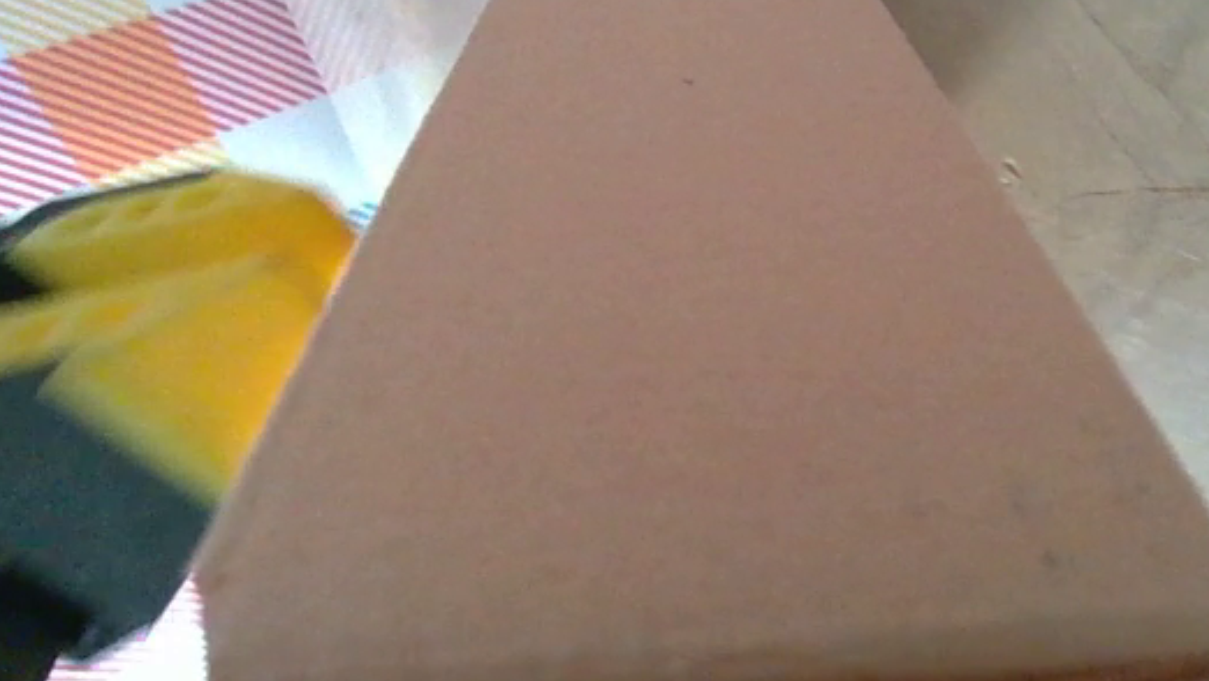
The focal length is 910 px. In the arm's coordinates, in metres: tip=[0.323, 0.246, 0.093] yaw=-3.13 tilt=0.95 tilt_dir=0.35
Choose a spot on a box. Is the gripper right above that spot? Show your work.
Box: at (707, 492)
Going straight down, the gripper lands at: (1198, 298)
Error right in the picture ≈ 0.012 m, after correcting for the viewing angle (in raw pixels, the point is left of the landing spot)
Error up in the picture ≈ 0.047 m, after correcting for the viewing angle (in raw pixels, the point is below the landing spot)
Picture right, in the arm's axes = (cos(yaw), sin(yaw)) = (cos(-3.13), sin(-3.13)) = (-1.000, -0.012)
Picture up, in the arm's axes = (-sin(yaw), cos(yaw)) = (0.012, -1.000)
Move = error right × picture right + error up × picture up = 0.012 × (-1.000, -0.012) + 0.047 × (0.012, -1.000) = (-0.011, -0.047) m
New position = tip + move = (0.323, 0.246) + (-0.011, -0.047) = (0.312, 0.199) m
Distance to move = √((-0.011)² + (-0.047)²) = 0.048 m
Lined up (within 0.02 m)? 0.048 ≥ 0.02, so no
